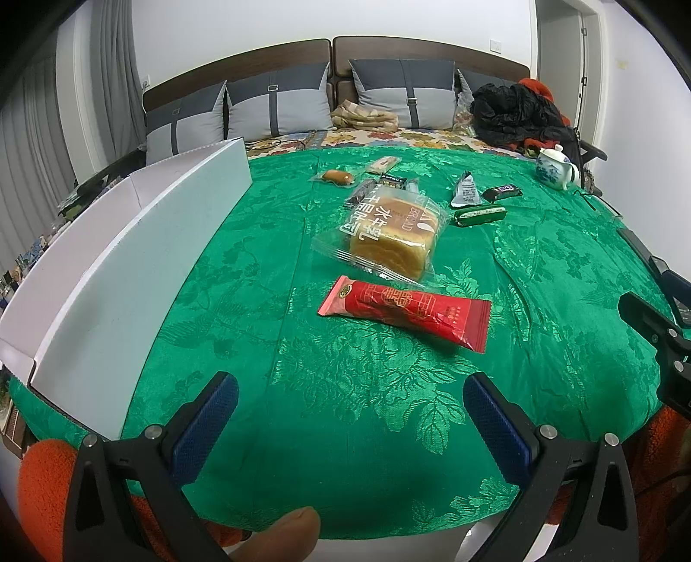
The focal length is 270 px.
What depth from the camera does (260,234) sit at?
328 millimetres

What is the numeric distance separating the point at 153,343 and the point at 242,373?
0.373ft

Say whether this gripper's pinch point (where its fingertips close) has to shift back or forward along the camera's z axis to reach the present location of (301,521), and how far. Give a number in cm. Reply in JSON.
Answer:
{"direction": "back", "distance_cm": 2.0}

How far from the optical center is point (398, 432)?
0.15m

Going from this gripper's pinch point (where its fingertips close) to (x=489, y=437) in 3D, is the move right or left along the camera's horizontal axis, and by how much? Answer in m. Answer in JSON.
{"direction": "right", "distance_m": 0.053}

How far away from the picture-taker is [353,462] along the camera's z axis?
0.468 ft

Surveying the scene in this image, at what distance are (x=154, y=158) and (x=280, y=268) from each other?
156.5cm

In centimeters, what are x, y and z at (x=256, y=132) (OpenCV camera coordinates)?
(-46.7, -83.0, 109.9)

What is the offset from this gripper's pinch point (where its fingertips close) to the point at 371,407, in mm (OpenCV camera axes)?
(16, 39, 38)

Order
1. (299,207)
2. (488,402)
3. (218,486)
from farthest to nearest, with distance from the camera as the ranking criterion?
(299,207) > (218,486) > (488,402)

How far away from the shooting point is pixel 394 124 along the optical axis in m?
1.05

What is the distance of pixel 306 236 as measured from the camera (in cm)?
31.6

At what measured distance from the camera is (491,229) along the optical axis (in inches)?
12.33

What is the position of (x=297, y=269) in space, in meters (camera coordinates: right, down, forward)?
(-0.053, -0.029, 0.273)

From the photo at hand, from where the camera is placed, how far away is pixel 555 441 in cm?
5.4

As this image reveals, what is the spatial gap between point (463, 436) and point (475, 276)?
0.16 meters

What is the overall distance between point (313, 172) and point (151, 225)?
1.154 feet

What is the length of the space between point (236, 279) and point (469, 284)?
0.24 metres

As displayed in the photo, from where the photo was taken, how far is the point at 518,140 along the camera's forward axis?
909 mm

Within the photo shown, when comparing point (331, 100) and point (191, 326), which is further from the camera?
point (331, 100)

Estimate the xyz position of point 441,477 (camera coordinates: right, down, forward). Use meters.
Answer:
(0.057, 0.111, 0.130)

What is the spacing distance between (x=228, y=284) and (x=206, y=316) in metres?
0.04

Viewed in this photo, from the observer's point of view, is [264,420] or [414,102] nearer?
[264,420]

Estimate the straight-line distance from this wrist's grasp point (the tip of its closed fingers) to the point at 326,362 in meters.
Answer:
0.07

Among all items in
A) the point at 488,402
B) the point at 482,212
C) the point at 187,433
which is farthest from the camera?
the point at 482,212

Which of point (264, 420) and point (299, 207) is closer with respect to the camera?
point (264, 420)

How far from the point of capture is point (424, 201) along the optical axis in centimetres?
25.1
